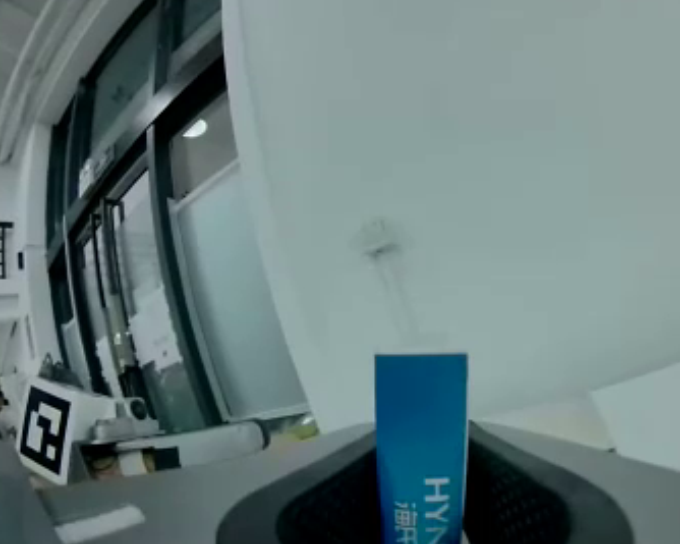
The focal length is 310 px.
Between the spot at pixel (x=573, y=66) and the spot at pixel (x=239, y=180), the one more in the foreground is the spot at pixel (x=573, y=66).
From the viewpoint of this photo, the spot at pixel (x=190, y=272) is 1.763 m away.
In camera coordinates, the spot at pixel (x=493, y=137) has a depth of 0.655 m.
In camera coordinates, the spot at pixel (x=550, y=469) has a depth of 0.053 m.
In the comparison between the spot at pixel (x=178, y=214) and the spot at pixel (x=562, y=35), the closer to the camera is the spot at pixel (x=562, y=35).
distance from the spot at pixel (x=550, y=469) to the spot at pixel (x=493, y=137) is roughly 0.783 m
